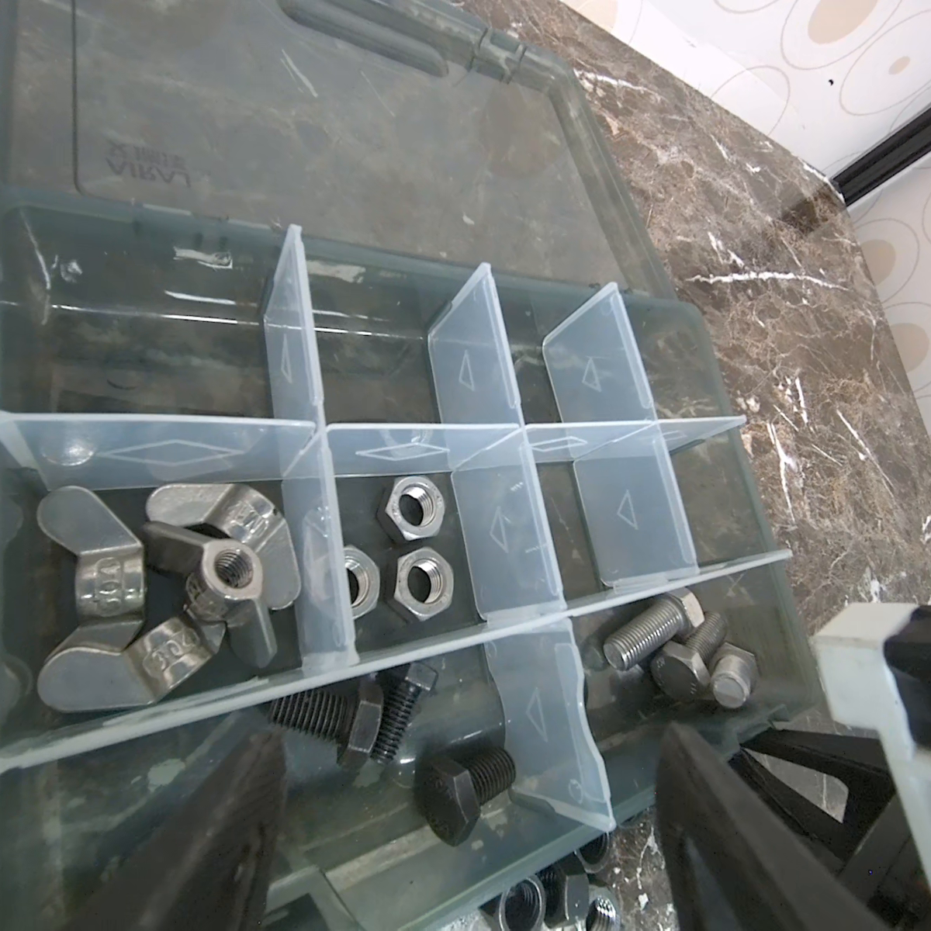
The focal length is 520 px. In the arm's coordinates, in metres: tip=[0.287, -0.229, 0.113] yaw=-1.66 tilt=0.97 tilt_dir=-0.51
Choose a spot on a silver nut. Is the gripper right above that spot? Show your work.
Silver nut: pixel (413, 506)
Going straight down, the gripper lands at: (307, 733)
Error right in the image ≈ 0.033 m
Error up in the image ≈ 0.079 m
Image right, in the arm's axes = (cos(yaw), sin(yaw)) = (cos(-1.66), sin(-1.66)) = (-0.089, -0.996)
Image up, in the arm's axes = (-sin(yaw), cos(yaw)) = (0.996, -0.089)
Move = error right · image right + error up · image up = 0.033 · (-0.089, -0.996) + 0.079 · (0.996, -0.089) = (0.076, -0.040) m
New position = tip + move = (0.287, -0.229) + (0.076, -0.040) = (0.363, -0.269) m
Distance to move = √(0.076² + (-0.040)²) = 0.086 m
Lined up (within 0.02 m)? 0.086 ≥ 0.02, so no
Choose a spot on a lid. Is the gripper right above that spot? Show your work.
Lid: pixel (372, 121)
Going straight down, the gripper lands at: (307, 733)
Error right in the image ≈ 0.003 m
Error up in the image ≈ 0.271 m
Image right, in the arm's axes = (cos(yaw), sin(yaw)) = (cos(-1.66), sin(-1.66)) = (-0.089, -0.996)
Image up, in the arm's axes = (-sin(yaw), cos(yaw)) = (0.996, -0.089)
Move = error right · image right + error up · image up = 0.003 · (-0.089, -0.996) + 0.271 · (0.996, -0.089) = (0.270, -0.027) m
New position = tip + move = (0.287, -0.229) + (0.270, -0.027) = (0.557, -0.256) m
Distance to move = √(0.270² + (-0.027)²) = 0.271 m
Lined up (within 0.02 m)? 0.271 ≥ 0.02, so no
